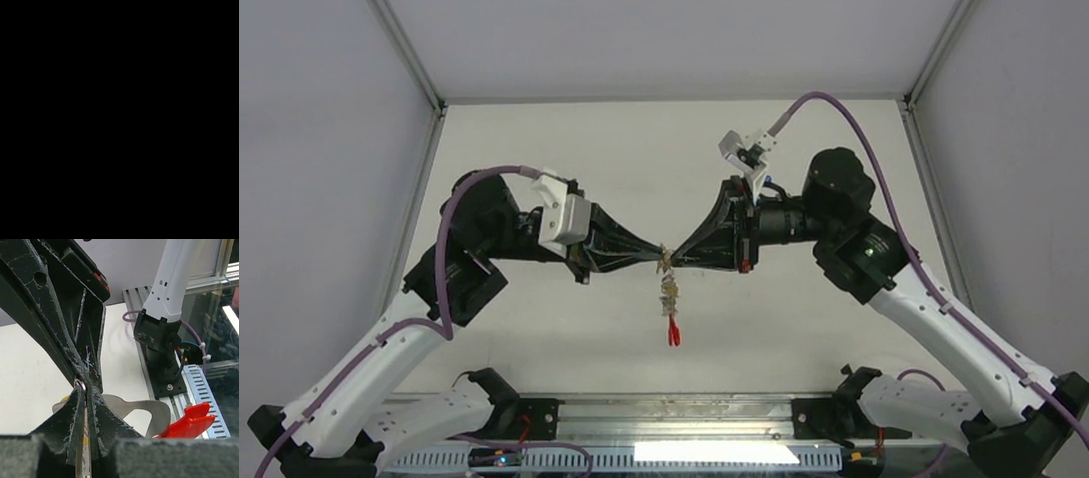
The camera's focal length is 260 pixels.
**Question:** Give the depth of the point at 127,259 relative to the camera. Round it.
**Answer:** 0.76 m

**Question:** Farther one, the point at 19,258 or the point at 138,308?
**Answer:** the point at 138,308

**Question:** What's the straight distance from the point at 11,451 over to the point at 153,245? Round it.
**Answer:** 0.79 m

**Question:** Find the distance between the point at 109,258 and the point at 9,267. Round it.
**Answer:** 0.64 m

